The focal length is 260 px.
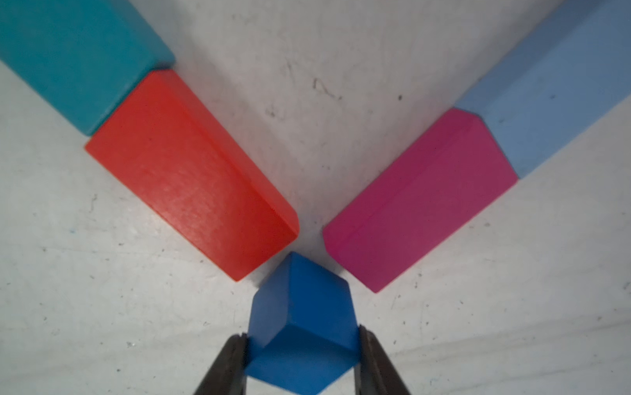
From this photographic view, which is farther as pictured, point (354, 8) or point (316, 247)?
point (316, 247)

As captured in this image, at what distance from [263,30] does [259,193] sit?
4.4cm

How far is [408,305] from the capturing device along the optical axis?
0.419ft

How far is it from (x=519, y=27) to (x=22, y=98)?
153 mm

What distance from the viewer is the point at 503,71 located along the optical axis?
82 mm

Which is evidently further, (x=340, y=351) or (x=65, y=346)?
(x=65, y=346)

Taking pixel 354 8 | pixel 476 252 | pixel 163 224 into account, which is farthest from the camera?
pixel 476 252

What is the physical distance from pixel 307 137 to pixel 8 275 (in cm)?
12.8

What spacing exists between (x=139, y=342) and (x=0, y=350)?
61mm

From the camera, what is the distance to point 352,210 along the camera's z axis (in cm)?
9.7

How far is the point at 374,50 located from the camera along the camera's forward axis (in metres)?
0.081

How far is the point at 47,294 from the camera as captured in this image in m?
0.103

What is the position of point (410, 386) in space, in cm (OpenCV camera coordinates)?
(5.5, 10.3, 15.5)

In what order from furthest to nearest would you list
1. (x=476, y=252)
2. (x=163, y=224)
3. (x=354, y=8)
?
(x=476, y=252), (x=163, y=224), (x=354, y=8)

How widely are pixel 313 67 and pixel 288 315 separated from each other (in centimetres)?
7.0

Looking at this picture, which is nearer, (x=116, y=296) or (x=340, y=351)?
(x=340, y=351)

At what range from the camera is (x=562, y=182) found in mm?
109

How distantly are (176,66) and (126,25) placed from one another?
0.017 meters

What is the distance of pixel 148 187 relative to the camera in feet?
0.247

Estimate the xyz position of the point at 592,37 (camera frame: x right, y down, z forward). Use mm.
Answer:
(74, -40, 74)

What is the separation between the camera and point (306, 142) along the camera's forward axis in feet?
0.296

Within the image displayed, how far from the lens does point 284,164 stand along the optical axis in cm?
9.3

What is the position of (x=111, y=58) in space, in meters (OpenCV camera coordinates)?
(-0.050, -0.032, 0.062)
